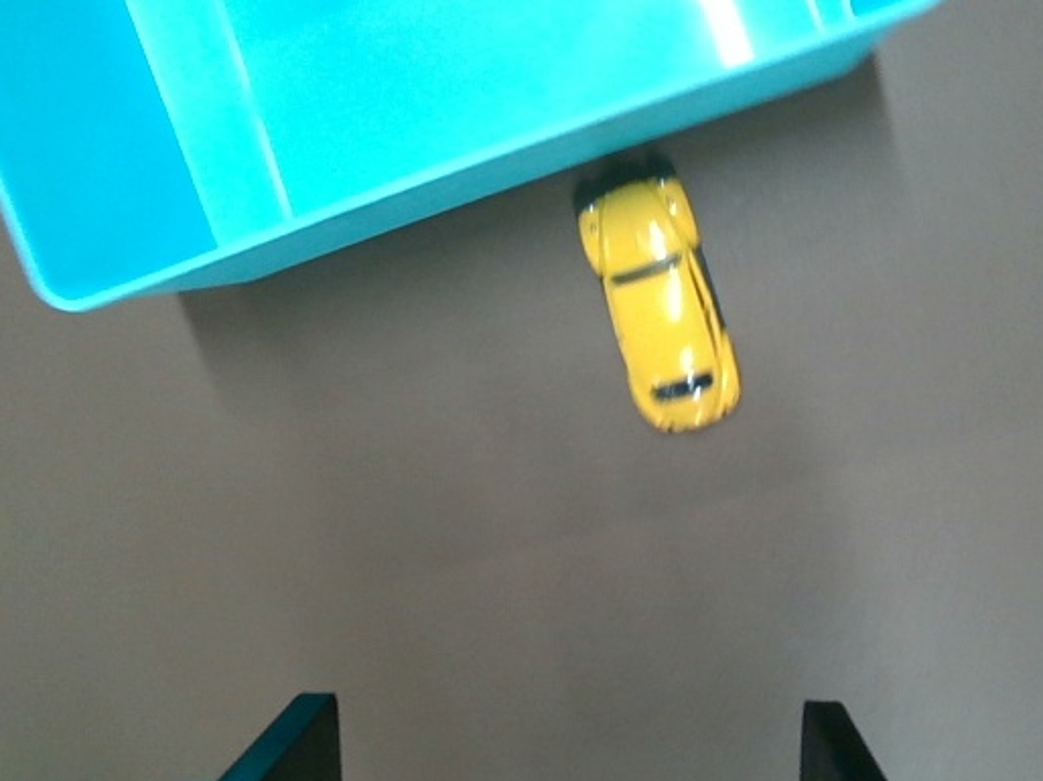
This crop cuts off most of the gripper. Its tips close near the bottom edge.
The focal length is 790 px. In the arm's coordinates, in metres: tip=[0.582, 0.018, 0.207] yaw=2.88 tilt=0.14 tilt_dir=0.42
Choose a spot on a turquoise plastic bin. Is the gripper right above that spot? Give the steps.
Turquoise plastic bin: pixel (193, 118)
Where the gripper would land: (649, 499)
Gap right in the picture ≈ -0.202 m
Gap up in the picture ≈ 0.177 m
Picture right, in the arm's axes = (cos(yaw), sin(yaw)) = (cos(2.88), sin(2.88)) = (-0.966, 0.259)
Picture up, in the arm's axes = (-sin(yaw), cos(yaw)) = (-0.259, -0.966)
Move = gap right × picture right + gap up × picture up = -0.202 × (-0.966, 0.259) + 0.177 × (-0.259, -0.966) = (0.149, -0.223) m
Goal = tip + move = (0.582, 0.018) + (0.149, -0.223) = (0.731, -0.205) m
Length of the move = √(0.149² + (-0.223)²) = 0.268 m
Lined up (within 0.02 m)? 0.268 ≥ 0.02, so no
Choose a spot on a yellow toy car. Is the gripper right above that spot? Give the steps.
Yellow toy car: pixel (640, 234)
Where the gripper would land: (649, 499)
Gap right in the picture ≈ 0.000 m
Gap up in the picture ≈ 0.118 m
Picture right, in the arm's axes = (cos(yaw), sin(yaw)) = (cos(2.88), sin(2.88)) = (-0.966, 0.259)
Picture up, in the arm's axes = (-sin(yaw), cos(yaw)) = (-0.259, -0.966)
Move = gap right × picture right + gap up × picture up = 0.000 × (-0.966, 0.259) + 0.118 × (-0.259, -0.966) = (-0.031, -0.114) m
Goal = tip + move = (0.582, 0.018) + (-0.031, -0.114) = (0.551, -0.096) m
Length of the move = √((-0.031)² + (-0.114)²) = 0.118 m
Lined up (within 0.02 m)? 0.118 ≥ 0.02, so no
